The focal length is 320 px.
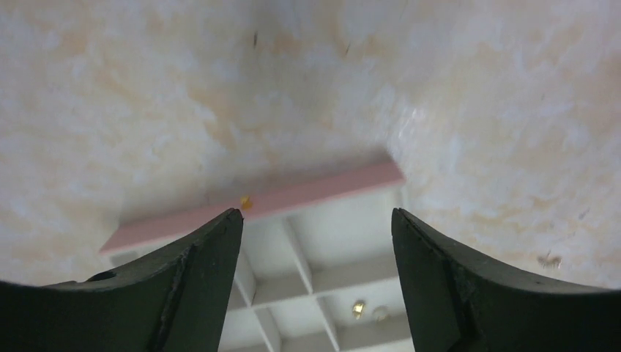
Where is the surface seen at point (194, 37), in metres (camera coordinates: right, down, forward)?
(-0.073, -0.083, 0.188)

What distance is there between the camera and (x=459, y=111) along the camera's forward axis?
0.705ft

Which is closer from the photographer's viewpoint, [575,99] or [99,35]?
[99,35]

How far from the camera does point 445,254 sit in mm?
91

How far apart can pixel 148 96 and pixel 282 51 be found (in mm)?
91

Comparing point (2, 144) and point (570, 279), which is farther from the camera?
point (570, 279)

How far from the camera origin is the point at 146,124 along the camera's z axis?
211 millimetres

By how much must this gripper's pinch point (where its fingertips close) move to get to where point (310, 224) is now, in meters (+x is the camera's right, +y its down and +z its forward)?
(-0.004, 0.018, 0.099)

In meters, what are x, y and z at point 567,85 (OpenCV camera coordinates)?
(0.169, -0.061, 0.210)

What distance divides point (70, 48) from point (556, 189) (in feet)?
1.16

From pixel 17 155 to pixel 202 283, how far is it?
21.4 centimetres

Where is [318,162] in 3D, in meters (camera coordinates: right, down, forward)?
(0.002, -0.010, 0.229)

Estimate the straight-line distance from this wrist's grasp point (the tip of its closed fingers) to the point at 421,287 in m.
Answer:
0.06

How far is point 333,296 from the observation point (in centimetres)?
28.5

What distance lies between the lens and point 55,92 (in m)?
0.20

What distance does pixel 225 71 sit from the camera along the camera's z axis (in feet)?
0.65

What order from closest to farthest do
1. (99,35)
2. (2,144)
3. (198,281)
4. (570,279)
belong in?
(198,281) → (99,35) → (2,144) → (570,279)

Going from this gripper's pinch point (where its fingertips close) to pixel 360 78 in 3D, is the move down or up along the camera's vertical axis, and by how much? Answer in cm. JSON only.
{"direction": "up", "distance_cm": 8.2}

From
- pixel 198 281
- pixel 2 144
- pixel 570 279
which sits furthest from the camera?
pixel 570 279

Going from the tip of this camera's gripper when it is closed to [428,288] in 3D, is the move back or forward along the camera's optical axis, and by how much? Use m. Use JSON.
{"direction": "back", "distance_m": 0.048}

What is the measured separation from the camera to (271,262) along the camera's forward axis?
26.3 cm

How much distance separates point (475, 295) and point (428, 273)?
0.097ft

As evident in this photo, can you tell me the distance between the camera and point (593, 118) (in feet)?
0.72

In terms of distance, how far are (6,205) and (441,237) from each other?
30.2cm

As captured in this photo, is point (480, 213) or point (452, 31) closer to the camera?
point (452, 31)

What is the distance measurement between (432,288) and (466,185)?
16.7cm

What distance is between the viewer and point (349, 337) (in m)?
0.29
